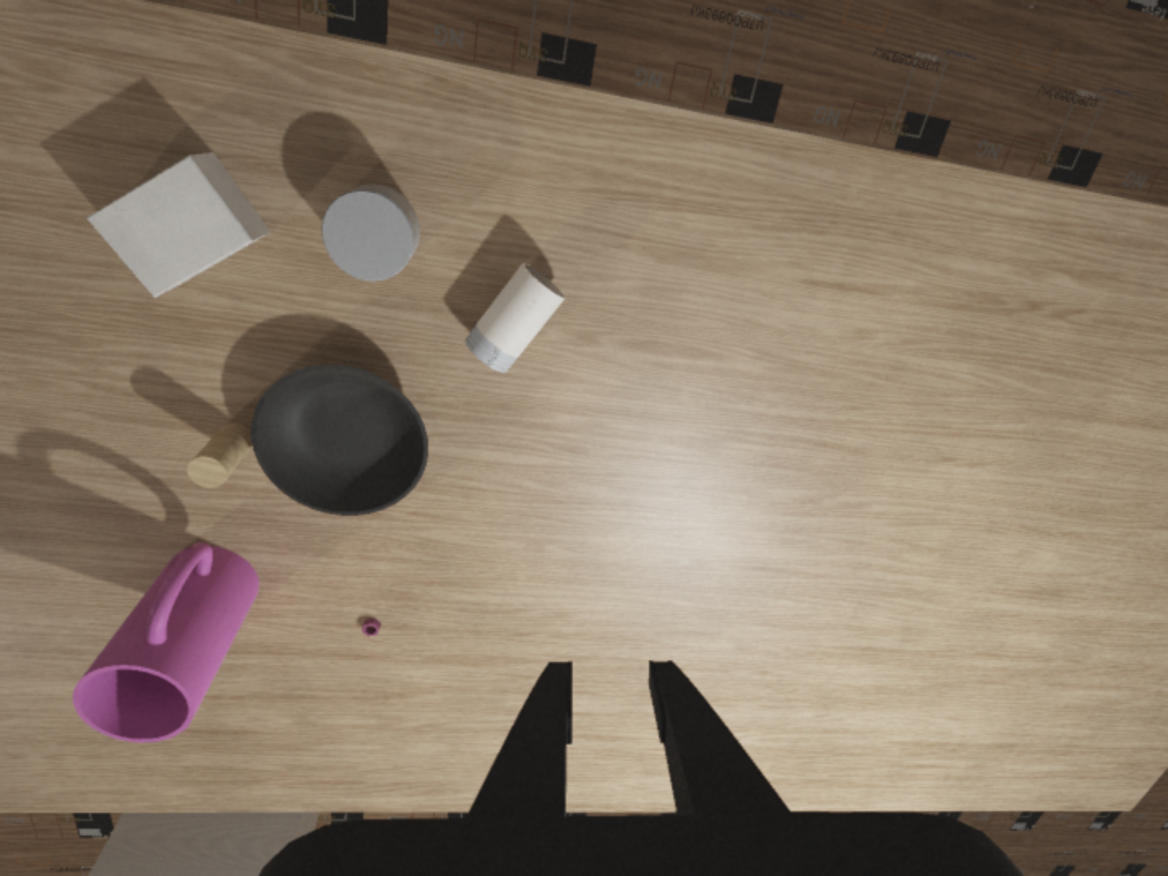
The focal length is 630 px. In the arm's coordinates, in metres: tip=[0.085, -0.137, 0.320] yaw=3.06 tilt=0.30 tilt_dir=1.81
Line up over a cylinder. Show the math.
Cylinder: at (370, 232)
Spot straight below the gripper: (550, 356)
Error right in the image ~ -0.099 m
Error up in the image ~ 0.088 m
Image right, in the arm's axes = (cos(yaw), sin(yaw)) = (cos(3.06), sin(3.06)) = (-0.997, 0.082)
Image up, in the arm's axes = (-sin(yaw), cos(yaw)) = (-0.082, -0.997)
Move = error right * image right + error up * image up = -0.099 * (-0.997, 0.082) + 0.088 * (-0.082, -0.997) = (0.091, -0.096) m
Target = tip + move = (0.085, -0.137) + (0.091, -0.096) = (0.176, -0.233) m
Length of the move = sqrt(0.091**2 + (-0.096)**2) = 0.132 m
Lined up already (within 0.02 m)? 0.132 >= 0.02, so no
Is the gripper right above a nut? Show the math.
Nut: at (370, 630)
Spot straight below the gripper: (550, 356)
Error right in the image ~ -0.153 m
Error up in the image ~ -0.227 m
Image right, in the arm's axes = (cos(yaw), sin(yaw)) = (cos(3.06), sin(3.06)) = (-0.997, 0.082)
Image up, in the arm's axes = (-sin(yaw), cos(yaw)) = (-0.082, -0.997)
Move = error right * image right + error up * image up = -0.153 * (-0.997, 0.082) + (-0.227) * (-0.082, -0.997) = (0.171, 0.214) m
Target = tip + move = (0.085, -0.137) + (0.171, 0.214) = (0.256, 0.077) m
Length of the move = sqrt(0.171**2 + 0.214**2) = 0.274 m
Lined up (within 0.02 m)? 0.274 >= 0.02, so no
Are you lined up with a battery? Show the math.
Battery: at (515, 318)
Spot straight below the gripper: (550, 356)
Error right in the image ~ -0.022 m
Error up in the image ~ 0.036 m
Image right, in the arm's axes = (cos(yaw), sin(yaw)) = (cos(3.06), sin(3.06)) = (-0.997, 0.082)
Image up, in the arm's axes = (-sin(yaw), cos(yaw)) = (-0.082, -0.997)
Move = error right * image right + error up * image up = -0.022 * (-0.997, 0.082) + 0.036 * (-0.082, -0.997) = (0.019, -0.038) m
Target = tip + move = (0.085, -0.137) + (0.019, -0.038) = (0.104, -0.175) m
Length of the move = sqrt(0.019**2 + (-0.038)**2) = 0.042 m
Lined up (within 0.02 m)? 0.042 >= 0.02, so no
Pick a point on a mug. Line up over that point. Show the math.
Mug: at (169, 648)
Spot straight below the gripper: (550, 356)
Error right in the image ~ -0.241 m
Error up in the image ~ -0.142 m
Image right, in the arm's axes = (cos(yaw), sin(yaw)) = (cos(3.06), sin(3.06)) = (-0.997, 0.082)
Image up, in the arm's axes = (-sin(yaw), cos(yaw)) = (-0.082, -0.997)
Move = error right * image right + error up * image up = -0.241 * (-0.997, 0.082) + (-0.142) * (-0.082, -0.997) = (0.252, 0.122) m
Target = tip + move = (0.085, -0.137) + (0.252, 0.122) = (0.337, -0.015) m
Length of the move = sqrt(0.252**2 + 0.122**2) = 0.280 m
Lined up already (within 0.02 m)? 0.280 >= 0.02, so no
